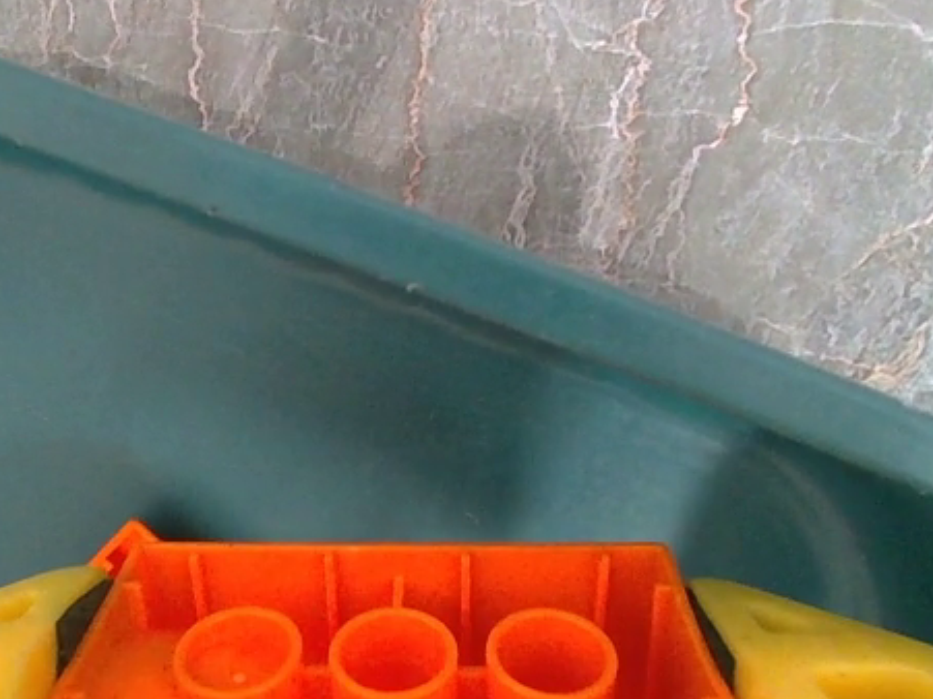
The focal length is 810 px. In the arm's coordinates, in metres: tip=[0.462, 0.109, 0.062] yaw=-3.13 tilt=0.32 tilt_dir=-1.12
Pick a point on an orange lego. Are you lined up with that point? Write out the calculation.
Orange lego: at (245, 679)
Spot straight below the gripper: (406, 619)
Gap right in the picture ≈ -0.014 m
Gap up in the picture ≈ 0.002 m
Picture right, in the arm's axes = (cos(yaw), sin(yaw)) = (cos(-3.13), sin(-3.13)) = (-1.000, -0.012)
Picture up, in the arm's axes = (-sin(yaw), cos(yaw)) = (0.012, -1.000)
Move = gap right × picture right + gap up × picture up = -0.014 × (-1.000, -0.012) + 0.002 × (0.012, -1.000) = (0.014, -0.002) m
New position = tip + move = (0.462, 0.109) + (0.014, -0.002) = (0.476, 0.107) m
Length of the move = √(0.014² + (-0.002)²) = 0.014 m
Lined up (within 0.02 m)? 0.014 < 0.02, so yes
